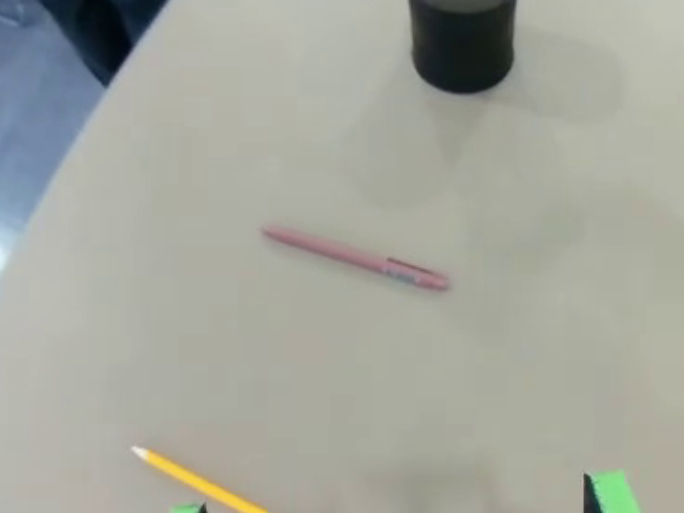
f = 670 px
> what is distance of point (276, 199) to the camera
Approximately 51.2 centimetres.
